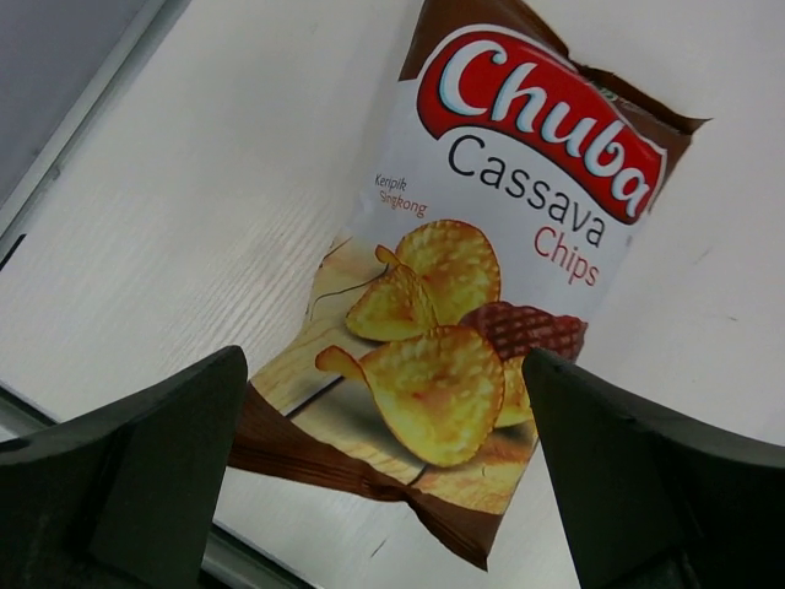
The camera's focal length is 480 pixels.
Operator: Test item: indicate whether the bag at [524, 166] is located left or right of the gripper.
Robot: Right.
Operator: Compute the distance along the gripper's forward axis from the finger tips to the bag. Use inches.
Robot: 3.9 inches.
